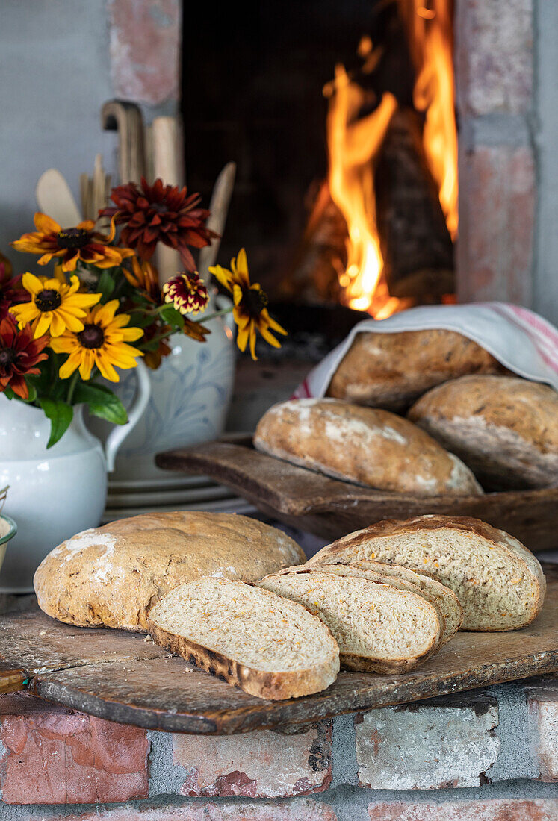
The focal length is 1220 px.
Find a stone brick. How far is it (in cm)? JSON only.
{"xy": [497, 224], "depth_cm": 171.2}
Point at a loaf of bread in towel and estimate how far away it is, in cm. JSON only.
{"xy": [361, 446], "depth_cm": 124.1}
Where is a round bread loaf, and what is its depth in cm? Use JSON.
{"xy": [152, 563], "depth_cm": 104.4}
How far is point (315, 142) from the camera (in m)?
2.458
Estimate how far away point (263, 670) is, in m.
0.888
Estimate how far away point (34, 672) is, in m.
0.953
